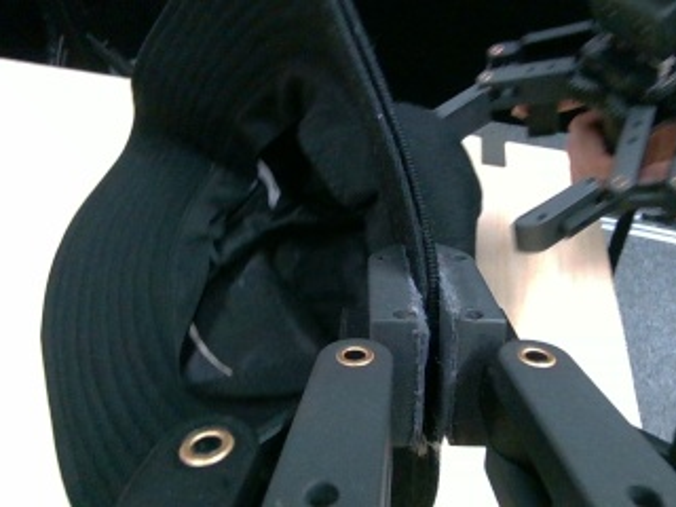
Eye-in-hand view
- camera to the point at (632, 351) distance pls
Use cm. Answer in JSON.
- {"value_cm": 100.1}
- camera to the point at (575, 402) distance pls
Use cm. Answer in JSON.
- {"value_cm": 5.8}
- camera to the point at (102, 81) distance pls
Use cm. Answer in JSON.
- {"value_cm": 45.0}
